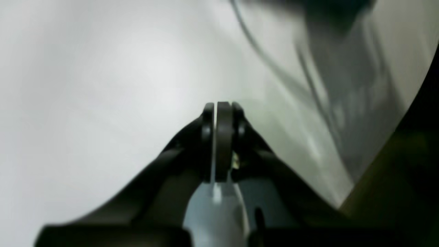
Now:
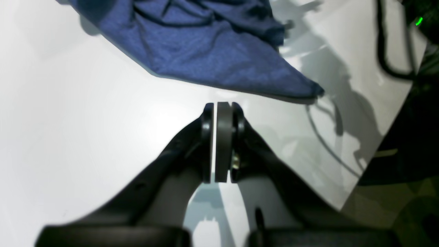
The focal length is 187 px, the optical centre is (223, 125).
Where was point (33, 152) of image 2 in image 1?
out of view
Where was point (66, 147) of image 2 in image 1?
out of view
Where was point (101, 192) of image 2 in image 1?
[49, 146]
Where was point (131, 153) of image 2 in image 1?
[88, 92]
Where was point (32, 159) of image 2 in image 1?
out of view
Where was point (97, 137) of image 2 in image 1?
[31, 64]
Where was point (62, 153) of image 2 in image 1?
out of view
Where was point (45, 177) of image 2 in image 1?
out of view
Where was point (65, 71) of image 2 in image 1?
out of view
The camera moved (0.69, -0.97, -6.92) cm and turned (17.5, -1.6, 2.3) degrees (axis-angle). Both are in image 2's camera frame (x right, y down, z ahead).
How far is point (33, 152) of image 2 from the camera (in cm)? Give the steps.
In image 1: out of view, so can't triangulate
Estimated depth ≈ 20.5 cm
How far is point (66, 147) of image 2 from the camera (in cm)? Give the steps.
In image 1: out of view, so can't triangulate
Estimated depth ≈ 20.8 cm
